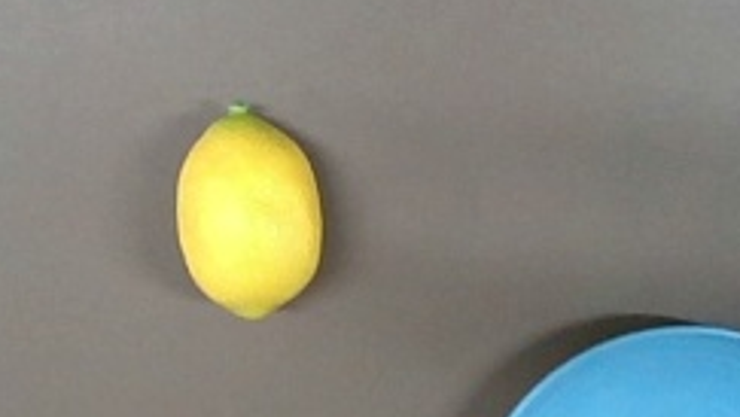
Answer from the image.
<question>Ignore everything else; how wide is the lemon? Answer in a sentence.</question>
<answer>It's about 74 millimetres across.</answer>
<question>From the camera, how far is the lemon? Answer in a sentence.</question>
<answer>The depth is 494 millimetres.</answer>
